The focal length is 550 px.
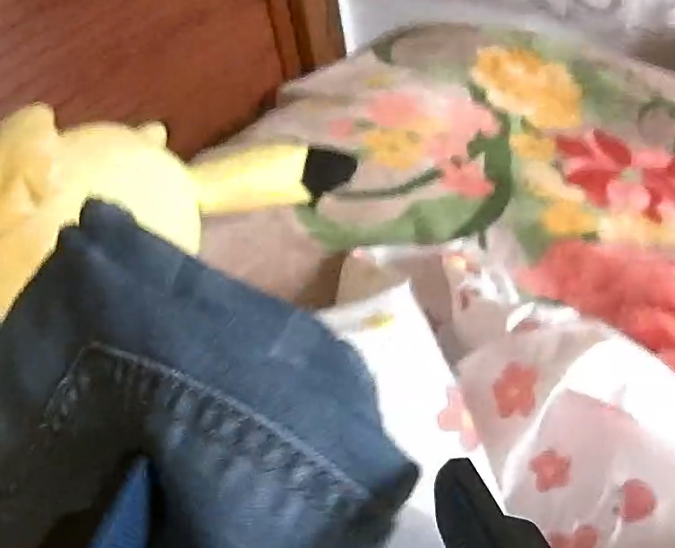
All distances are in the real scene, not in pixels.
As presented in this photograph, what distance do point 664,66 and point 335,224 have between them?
1.347 meters

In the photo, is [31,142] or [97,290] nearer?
[97,290]

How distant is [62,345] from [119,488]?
5.4 cm

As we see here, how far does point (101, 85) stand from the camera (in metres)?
0.641

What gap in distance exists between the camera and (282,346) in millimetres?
127

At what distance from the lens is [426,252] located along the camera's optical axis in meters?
0.567

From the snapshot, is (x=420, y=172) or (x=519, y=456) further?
(x=420, y=172)

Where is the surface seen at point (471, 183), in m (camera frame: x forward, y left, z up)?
(0.692, -0.173, 0.118)

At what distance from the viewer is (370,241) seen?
61.5cm

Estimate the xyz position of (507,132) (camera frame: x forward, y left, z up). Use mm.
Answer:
(774, -252, 212)

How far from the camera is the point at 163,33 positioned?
2.288 feet

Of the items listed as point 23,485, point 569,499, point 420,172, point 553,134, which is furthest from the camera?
point 553,134

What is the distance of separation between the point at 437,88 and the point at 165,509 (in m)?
0.819

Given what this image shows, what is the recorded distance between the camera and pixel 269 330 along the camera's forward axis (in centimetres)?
13.0

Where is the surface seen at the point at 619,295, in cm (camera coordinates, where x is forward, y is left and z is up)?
(53.3, -30.0, -1.7)

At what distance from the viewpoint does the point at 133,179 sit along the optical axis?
425 millimetres

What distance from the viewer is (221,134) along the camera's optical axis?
864 millimetres

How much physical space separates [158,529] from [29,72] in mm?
624

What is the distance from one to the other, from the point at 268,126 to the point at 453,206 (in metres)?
0.288

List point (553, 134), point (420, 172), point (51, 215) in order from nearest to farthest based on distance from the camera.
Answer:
point (51, 215)
point (420, 172)
point (553, 134)

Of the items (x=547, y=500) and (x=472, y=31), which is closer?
(x=547, y=500)

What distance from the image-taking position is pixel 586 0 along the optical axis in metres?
1.366

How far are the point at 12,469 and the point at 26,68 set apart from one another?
1.915ft
